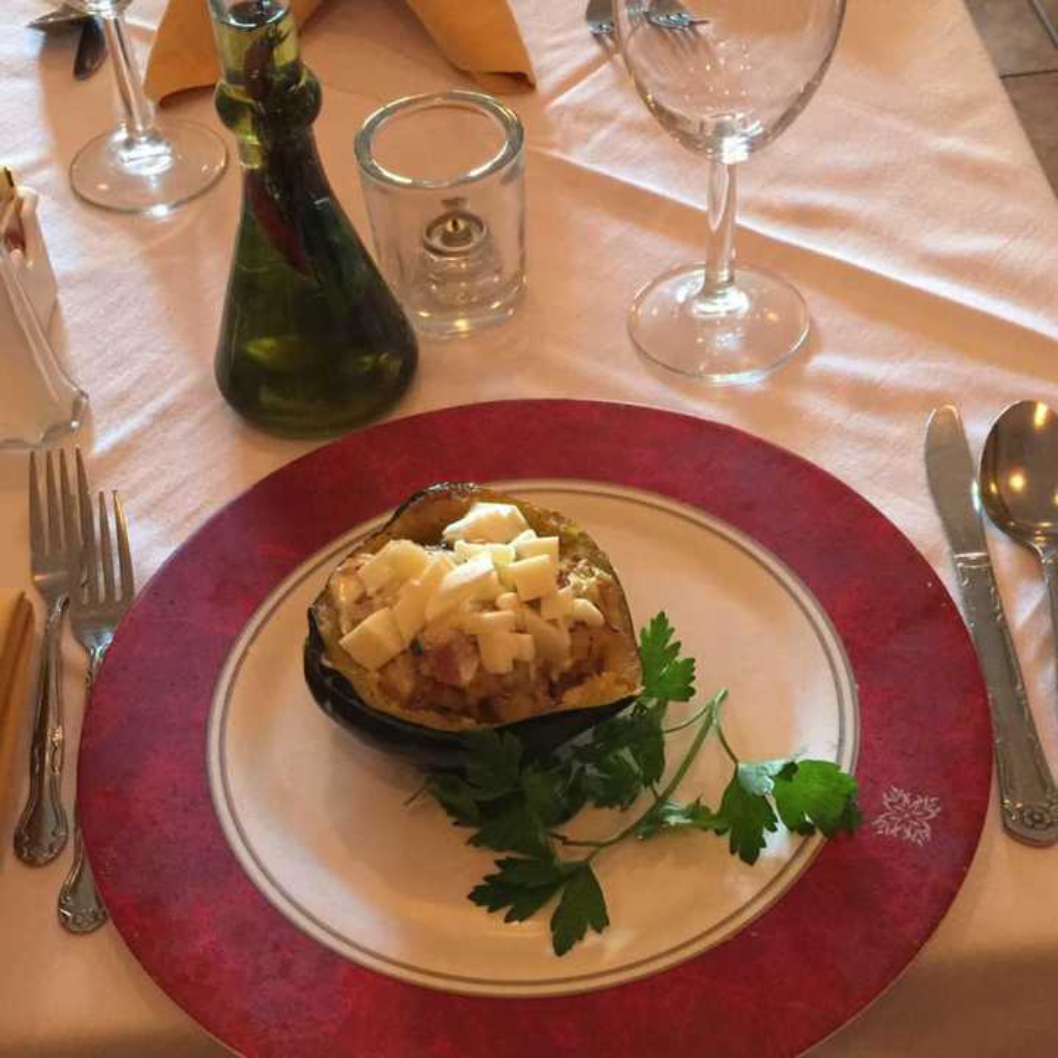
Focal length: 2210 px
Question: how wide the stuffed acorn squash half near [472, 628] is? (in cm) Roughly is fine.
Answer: Approximately 10 centimetres

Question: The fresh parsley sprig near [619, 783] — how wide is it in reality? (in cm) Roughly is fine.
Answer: Approximately 9 centimetres

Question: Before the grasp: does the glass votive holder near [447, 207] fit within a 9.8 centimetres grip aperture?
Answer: Yes

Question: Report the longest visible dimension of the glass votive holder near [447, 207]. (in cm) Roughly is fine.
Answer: Approximately 9 centimetres

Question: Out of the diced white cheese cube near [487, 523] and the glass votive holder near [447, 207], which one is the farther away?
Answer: The glass votive holder

